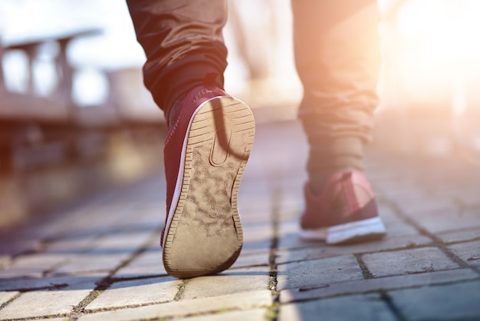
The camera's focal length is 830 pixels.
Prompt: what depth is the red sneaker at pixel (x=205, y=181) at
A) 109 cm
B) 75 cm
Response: A)

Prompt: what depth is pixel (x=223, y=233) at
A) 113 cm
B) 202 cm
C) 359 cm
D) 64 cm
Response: A)

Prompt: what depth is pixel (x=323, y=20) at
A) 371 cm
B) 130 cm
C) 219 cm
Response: B)

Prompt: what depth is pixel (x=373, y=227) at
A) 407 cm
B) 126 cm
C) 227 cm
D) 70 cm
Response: B)

